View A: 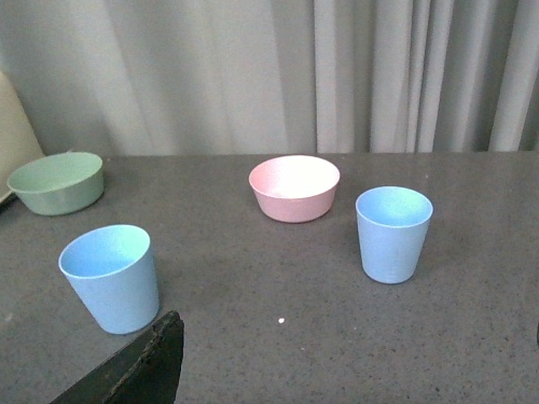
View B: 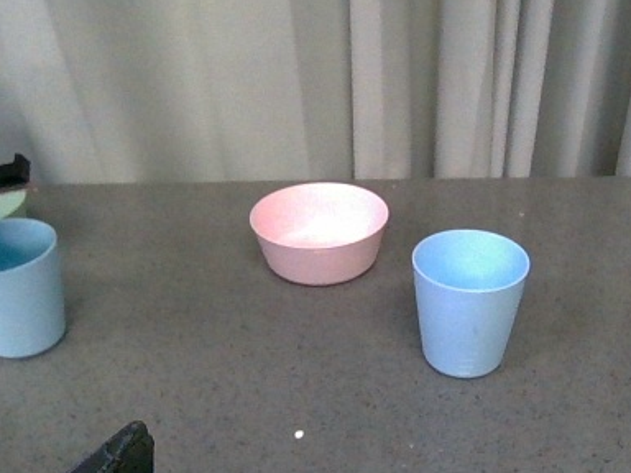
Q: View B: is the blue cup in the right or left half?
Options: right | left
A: right
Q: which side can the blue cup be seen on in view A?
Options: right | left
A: right
